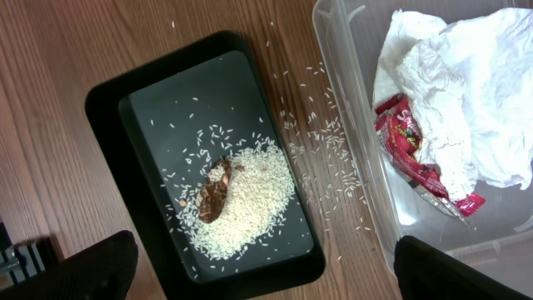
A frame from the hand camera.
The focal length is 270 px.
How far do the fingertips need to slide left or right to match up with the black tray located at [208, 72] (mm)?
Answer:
left 66 mm
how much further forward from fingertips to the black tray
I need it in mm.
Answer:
237 mm
